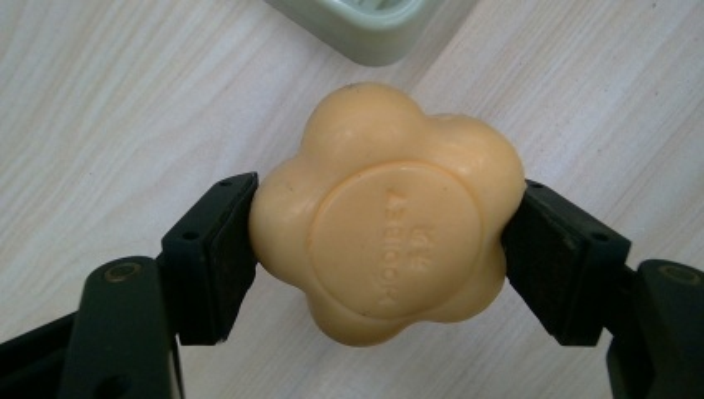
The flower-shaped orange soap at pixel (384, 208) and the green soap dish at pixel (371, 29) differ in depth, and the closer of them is the flower-shaped orange soap.
